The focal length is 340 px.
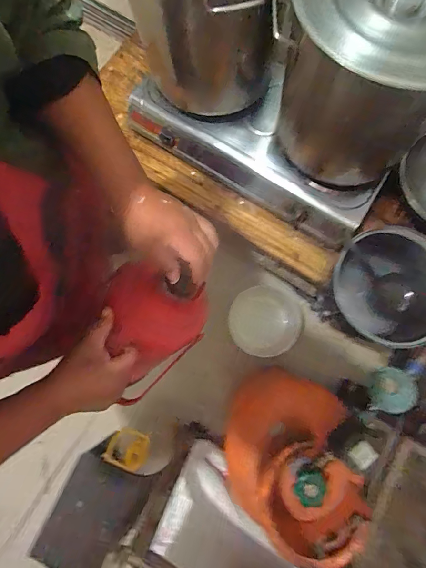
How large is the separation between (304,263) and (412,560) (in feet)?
1.990

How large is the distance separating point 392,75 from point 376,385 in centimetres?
55.8

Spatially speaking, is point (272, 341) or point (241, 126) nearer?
point (241, 126)

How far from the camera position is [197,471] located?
3.252ft

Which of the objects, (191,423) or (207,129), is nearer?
(207,129)

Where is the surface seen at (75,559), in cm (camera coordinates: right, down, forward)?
(-33.9, 68.1, 96.5)

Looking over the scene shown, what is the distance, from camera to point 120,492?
1.046m

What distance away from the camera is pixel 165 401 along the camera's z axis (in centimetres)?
122.1

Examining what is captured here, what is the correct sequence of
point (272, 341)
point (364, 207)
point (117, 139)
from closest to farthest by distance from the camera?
point (117, 139), point (364, 207), point (272, 341)

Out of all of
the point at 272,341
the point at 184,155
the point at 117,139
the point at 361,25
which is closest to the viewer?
the point at 117,139

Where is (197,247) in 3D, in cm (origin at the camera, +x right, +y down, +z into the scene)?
(-1.8, -5.0, 42.1)

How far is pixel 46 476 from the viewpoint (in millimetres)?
1236

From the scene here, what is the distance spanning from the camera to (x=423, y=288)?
825 millimetres

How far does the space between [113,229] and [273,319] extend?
87.5cm

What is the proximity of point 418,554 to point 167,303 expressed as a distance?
0.581 metres

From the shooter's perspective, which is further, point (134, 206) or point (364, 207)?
point (364, 207)

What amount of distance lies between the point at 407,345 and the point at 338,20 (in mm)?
643

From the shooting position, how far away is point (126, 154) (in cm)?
40.2

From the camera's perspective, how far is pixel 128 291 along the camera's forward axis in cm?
51.9

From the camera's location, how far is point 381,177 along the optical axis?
2.567 ft

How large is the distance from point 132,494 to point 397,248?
3.277 feet

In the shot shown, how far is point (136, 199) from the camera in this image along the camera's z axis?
0.399 meters

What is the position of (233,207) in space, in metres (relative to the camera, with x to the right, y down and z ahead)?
(0.061, -0.228, 0.947)
